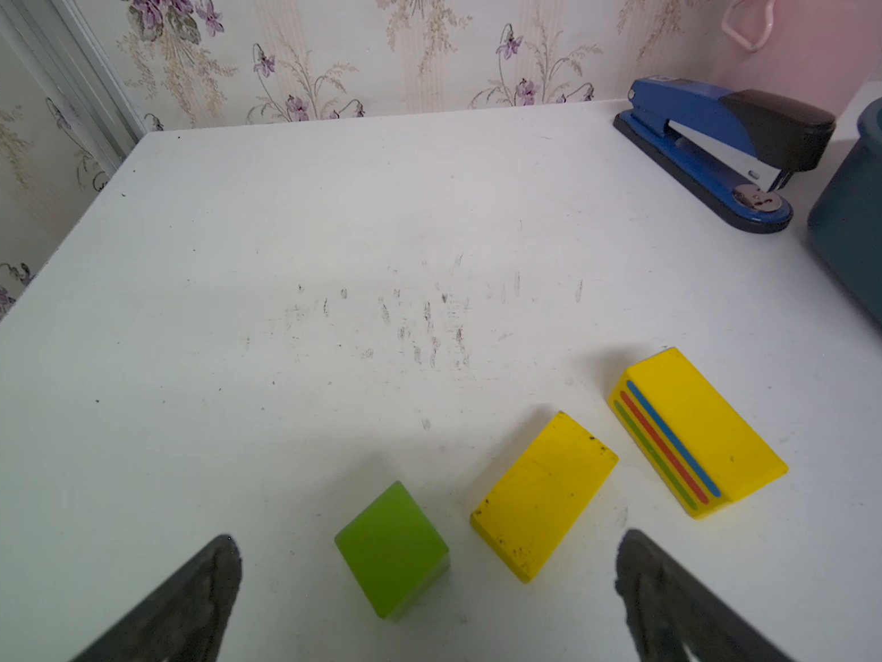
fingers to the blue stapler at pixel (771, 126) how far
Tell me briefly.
Straight-line range from the fingertips to the blue stapler at pixel (771, 126): 0.288 m.

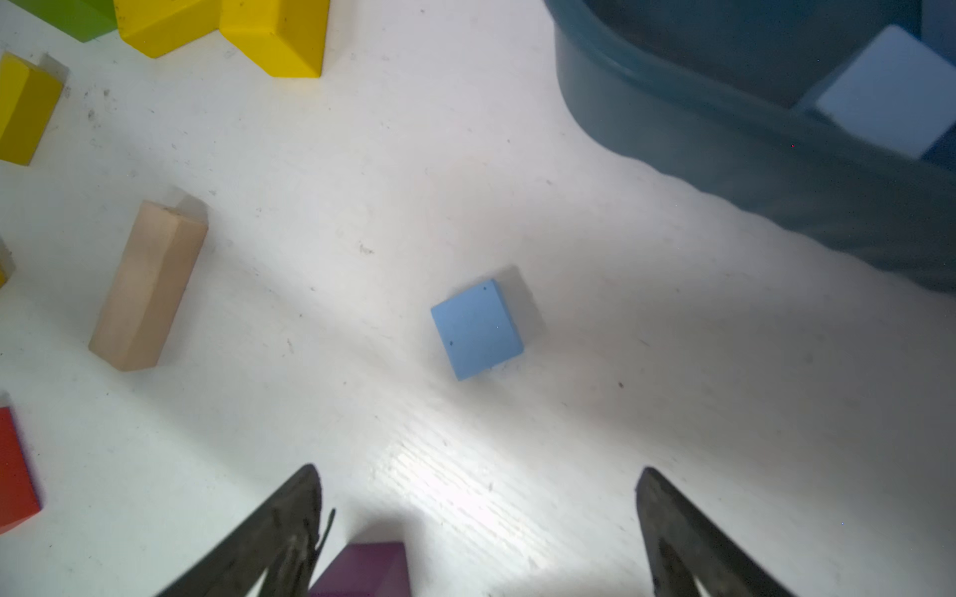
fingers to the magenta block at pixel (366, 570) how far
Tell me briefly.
Straight-line range from the fingertips to the magenta block at pixel (366, 570): 0.076 m.

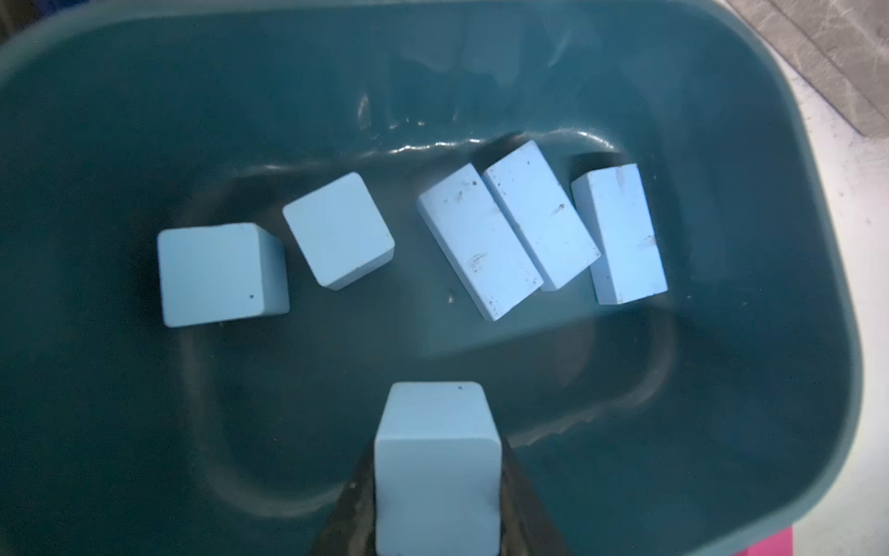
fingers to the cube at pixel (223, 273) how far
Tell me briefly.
Straight-line range from the fingertips to the cube at pixel (223, 273): 0.088 m.

